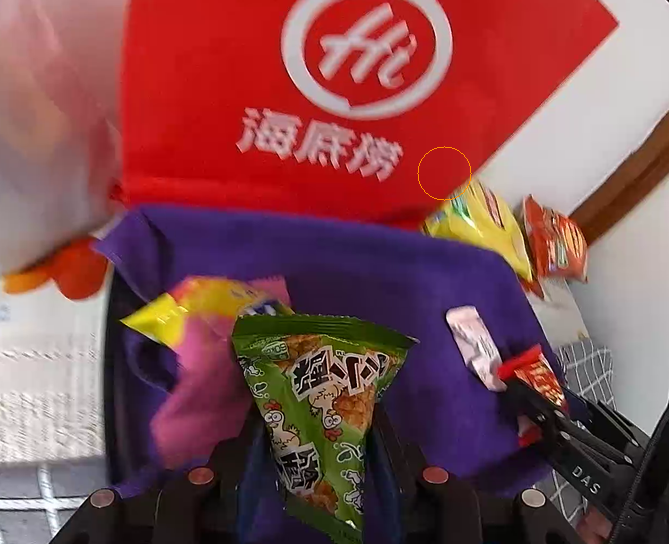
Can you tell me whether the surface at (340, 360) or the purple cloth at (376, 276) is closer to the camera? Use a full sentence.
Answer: Out of the surface at (340, 360) and the purple cloth at (376, 276), closest to the camera is the surface at (340, 360).
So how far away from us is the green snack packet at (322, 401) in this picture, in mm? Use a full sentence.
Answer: The green snack packet at (322, 401) has a depth from the camera of 90 mm.
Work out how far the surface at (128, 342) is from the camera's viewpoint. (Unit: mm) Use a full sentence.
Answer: The camera depth at the surface at (128, 342) is 133 mm.
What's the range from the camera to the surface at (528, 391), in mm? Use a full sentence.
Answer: Relative to the camera, the surface at (528, 391) sits at a depth of 192 mm.
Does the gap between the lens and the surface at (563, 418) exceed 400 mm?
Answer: No
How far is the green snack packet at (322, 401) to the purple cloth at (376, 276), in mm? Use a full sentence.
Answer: The estimated distance from the purple cloth at (376, 276) to the green snack packet at (322, 401) is 170 mm.
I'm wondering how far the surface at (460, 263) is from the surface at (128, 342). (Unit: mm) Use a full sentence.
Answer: As the crow flies, the surface at (128, 342) to the surface at (460, 263) is 262 mm.
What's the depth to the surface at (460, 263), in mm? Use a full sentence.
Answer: Seen from the camera, the surface at (460, 263) lies at a depth of 286 mm.
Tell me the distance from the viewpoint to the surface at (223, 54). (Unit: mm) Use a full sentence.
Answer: The z-distance from the camera to the surface at (223, 54) is 123 mm.
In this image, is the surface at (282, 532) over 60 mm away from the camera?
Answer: Yes
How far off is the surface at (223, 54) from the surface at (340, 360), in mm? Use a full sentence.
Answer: A straight line from the surface at (340, 360) to the surface at (223, 54) would be 140 mm long.
